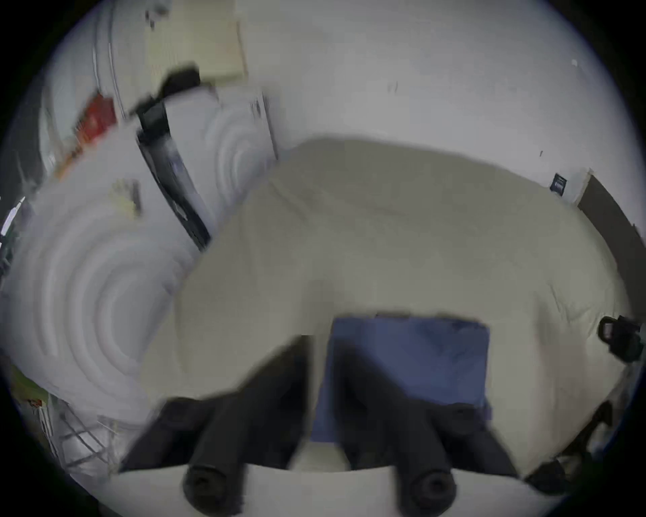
<question>Camera distance of pixel (418,130)? Reply in plain English.</question>
<answer>717 mm.</answer>
<question>Give an estimate of the distance between pixel (300,236) and pixel (434,295). Reply in plain English.</question>
<answer>The distance is about 282 mm.</answer>
<question>What's the additional depth of pixel (404,173) compared with pixel (251,340)? Reply in plain English.</question>
<answer>That's about 300 mm.</answer>
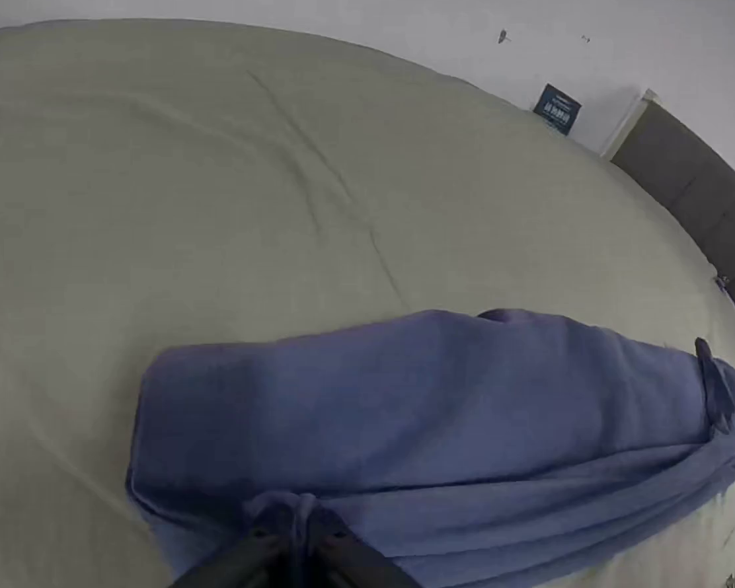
<question>Camera distance of pixel (307,27)? Reply in plain English.</question>
<answer>809 mm.</answer>
<question>Give an estimate of the distance between pixel (123,199) and pixel (536,295). Reply in plain English.</question>
<answer>The distance is about 281 mm.</answer>
<question>What's the additional depth of pixel (560,73) compared with pixel (123,199)? Reply in plain English.</question>
<answer>That's about 822 mm.</answer>
